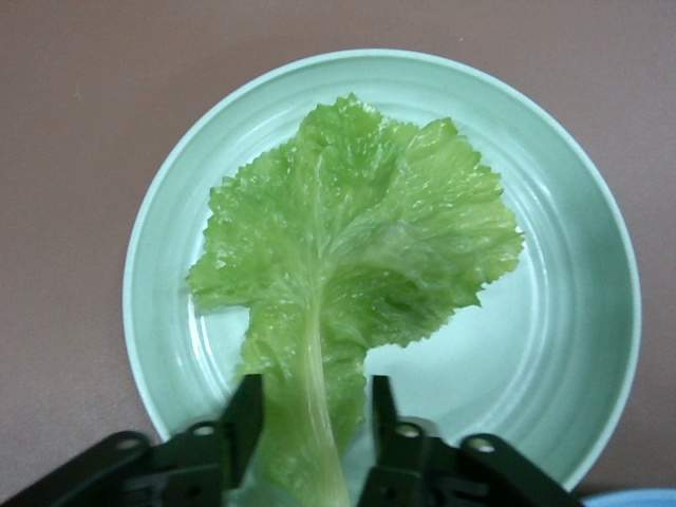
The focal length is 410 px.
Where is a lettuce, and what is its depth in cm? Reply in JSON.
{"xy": [348, 263], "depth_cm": 16.1}
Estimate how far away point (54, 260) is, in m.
0.182
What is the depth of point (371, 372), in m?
0.167
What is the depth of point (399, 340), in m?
0.168
